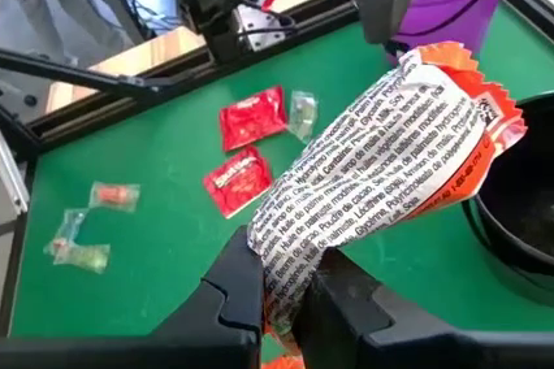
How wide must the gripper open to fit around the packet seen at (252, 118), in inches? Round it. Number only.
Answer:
4
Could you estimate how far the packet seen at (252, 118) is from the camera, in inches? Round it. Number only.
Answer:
22
